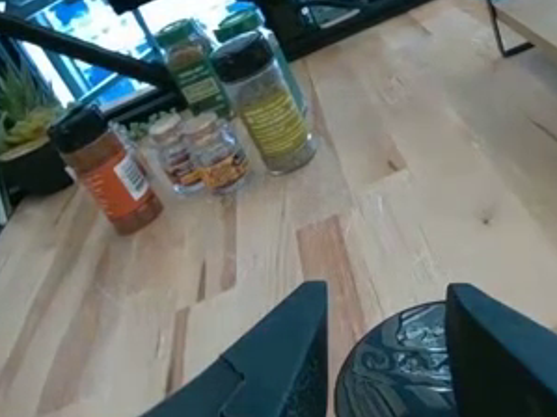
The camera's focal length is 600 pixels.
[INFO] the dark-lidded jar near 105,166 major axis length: 11 centimeters
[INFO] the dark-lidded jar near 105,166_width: 4 centimeters
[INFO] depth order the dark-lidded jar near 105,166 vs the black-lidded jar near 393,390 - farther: the dark-lidded jar
